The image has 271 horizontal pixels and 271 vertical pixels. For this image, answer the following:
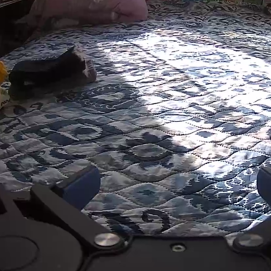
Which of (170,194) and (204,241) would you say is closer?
(204,241)

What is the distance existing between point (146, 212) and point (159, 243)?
0.902 ft

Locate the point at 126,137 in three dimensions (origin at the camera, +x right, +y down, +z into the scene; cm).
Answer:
(-1.7, 0.5, 45.8)

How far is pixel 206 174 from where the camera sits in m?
0.38

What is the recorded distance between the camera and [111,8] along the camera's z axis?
1.24 meters

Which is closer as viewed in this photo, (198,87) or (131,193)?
(131,193)

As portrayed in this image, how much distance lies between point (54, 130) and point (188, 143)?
0.880ft

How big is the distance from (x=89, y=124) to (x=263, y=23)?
1.44m

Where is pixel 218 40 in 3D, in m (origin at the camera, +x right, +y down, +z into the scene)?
(0.365, -0.428, 0.993)

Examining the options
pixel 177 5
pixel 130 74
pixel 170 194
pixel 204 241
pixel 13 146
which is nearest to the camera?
pixel 204 241

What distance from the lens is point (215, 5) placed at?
162.9 centimetres

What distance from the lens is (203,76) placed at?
66.5 cm

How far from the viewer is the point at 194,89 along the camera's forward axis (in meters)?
0.60

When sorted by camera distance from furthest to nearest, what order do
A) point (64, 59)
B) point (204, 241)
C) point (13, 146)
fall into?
point (64, 59)
point (13, 146)
point (204, 241)

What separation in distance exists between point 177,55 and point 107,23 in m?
0.67

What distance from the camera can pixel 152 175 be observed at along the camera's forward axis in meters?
0.38

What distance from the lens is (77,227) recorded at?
7.1cm

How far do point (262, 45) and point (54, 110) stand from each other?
0.94 m

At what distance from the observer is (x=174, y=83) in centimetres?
63.6

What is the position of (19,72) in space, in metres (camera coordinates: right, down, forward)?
(-0.308, -0.152, 0.569)

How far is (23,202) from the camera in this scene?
8.9 cm

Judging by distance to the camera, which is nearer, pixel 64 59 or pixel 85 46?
pixel 64 59

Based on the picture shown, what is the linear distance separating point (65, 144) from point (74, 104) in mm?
146
